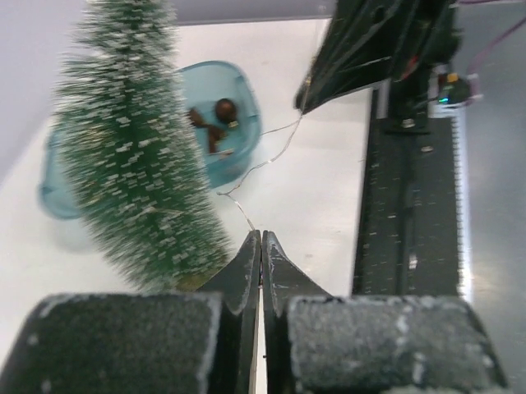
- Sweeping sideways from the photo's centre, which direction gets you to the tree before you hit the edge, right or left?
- Left.
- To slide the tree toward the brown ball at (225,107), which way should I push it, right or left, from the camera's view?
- Right.
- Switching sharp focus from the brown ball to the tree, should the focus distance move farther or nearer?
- Nearer.
